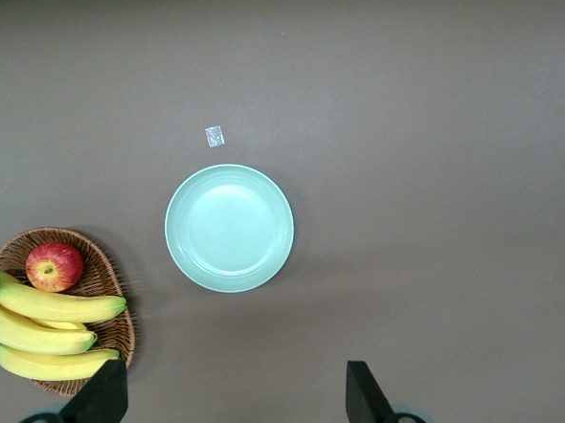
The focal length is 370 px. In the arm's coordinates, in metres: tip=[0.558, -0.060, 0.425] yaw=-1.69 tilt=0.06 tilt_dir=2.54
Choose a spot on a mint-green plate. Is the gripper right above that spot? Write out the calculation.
Mint-green plate: pixel (230, 228)
Going straight down, the gripper lands at: (262, 230)
Offset right in the picture ≈ -0.050 m
Offset up in the picture ≈ 0.005 m
Picture right, in the arm's axes = (cos(yaw), sin(yaw)) = (cos(-1.69), sin(-1.69)) = (-0.119, -0.993)
Picture up, in the arm's axes = (-sin(yaw), cos(yaw)) = (0.993, -0.119)
Move = offset right · picture right + offset up · picture up = -0.050 · (-0.119, -0.993) + 0.005 · (0.993, -0.119) = (0.011, 0.049) m
New position = tip + move = (0.558, -0.060) + (0.011, 0.049) = (0.569, -0.011) m
Distance to move = √(0.011² + 0.049²) = 0.050 m
Lined up (within 0.02 m)? 0.050 ≥ 0.02, so no
